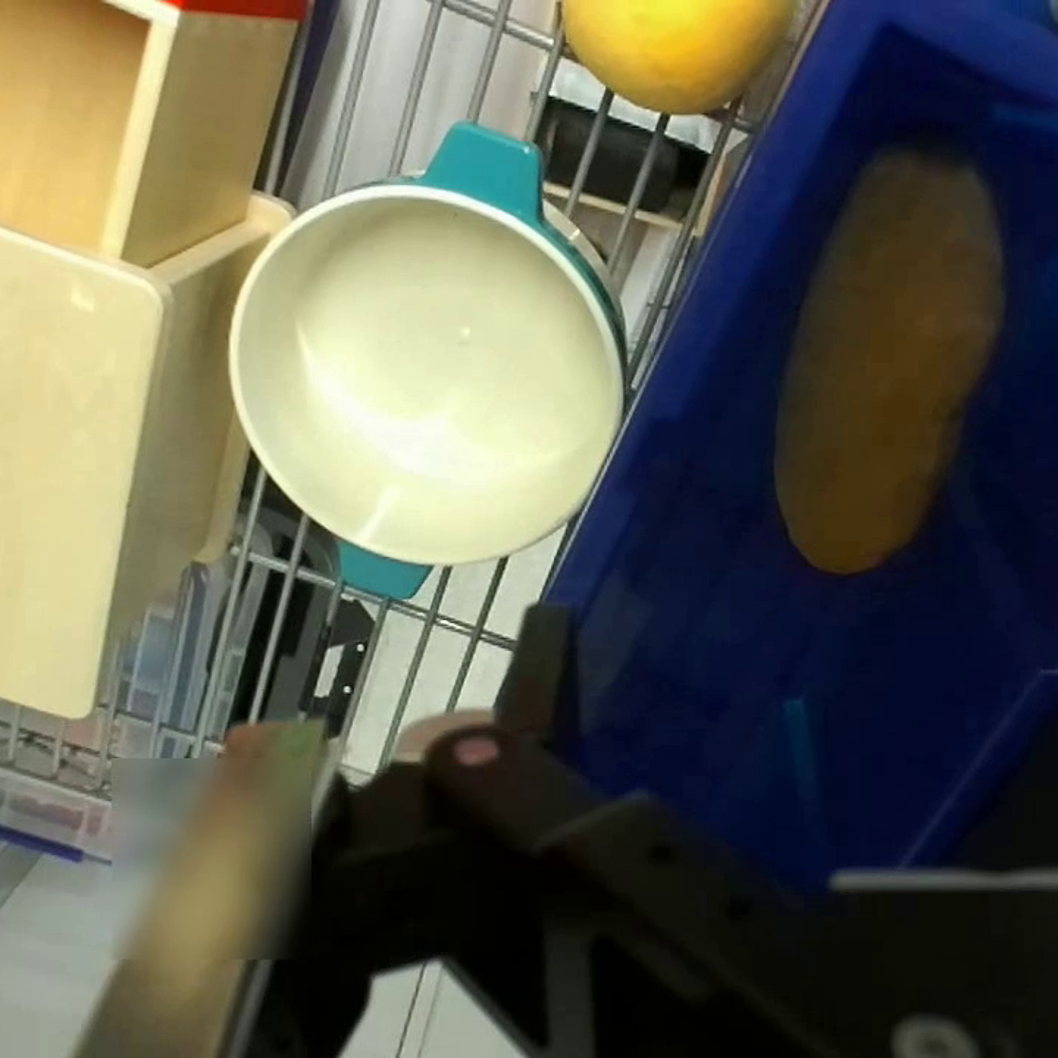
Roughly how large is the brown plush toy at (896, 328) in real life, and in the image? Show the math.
True size ≈ 13.2 cm
Opposite edges: (814, 566), (956, 159)
Apparent size = sqrt((956 - 814)^2 + (566 - 159)^2) = 431 px
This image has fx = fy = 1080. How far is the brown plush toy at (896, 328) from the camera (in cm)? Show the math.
Depth = focal length * true size / apparent size = 1080 * 13.2 / 431 = 33.1 cm
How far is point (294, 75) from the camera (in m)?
0.356
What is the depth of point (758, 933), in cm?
8.2
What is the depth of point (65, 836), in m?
1.040
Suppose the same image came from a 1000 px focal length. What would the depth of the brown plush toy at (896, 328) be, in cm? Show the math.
Depth = focal length * true size / apparent size = 1000 * 13.2 / 431 = 30.6 cm
